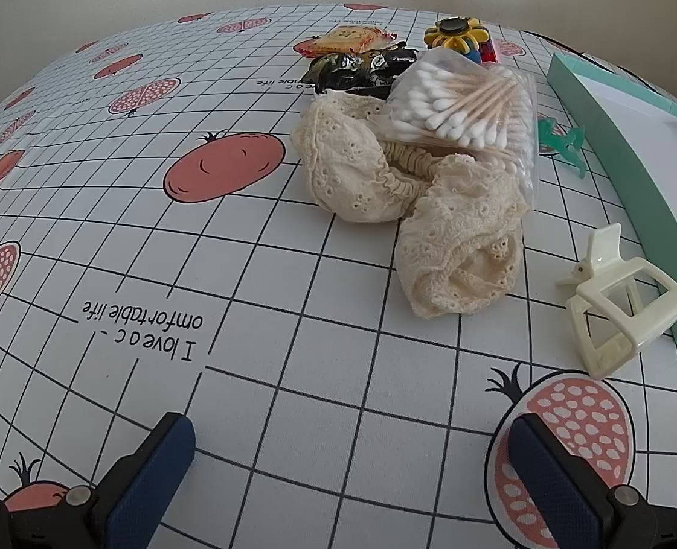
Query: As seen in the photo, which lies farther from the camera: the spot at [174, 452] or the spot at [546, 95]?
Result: The more distant is the spot at [546, 95].
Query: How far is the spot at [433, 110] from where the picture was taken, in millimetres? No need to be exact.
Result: Roughly 146 millimetres from the viewpoint.
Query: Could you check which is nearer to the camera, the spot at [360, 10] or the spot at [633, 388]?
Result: the spot at [633, 388]
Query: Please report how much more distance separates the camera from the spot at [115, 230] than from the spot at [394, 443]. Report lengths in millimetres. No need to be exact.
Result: Something like 65 millimetres.
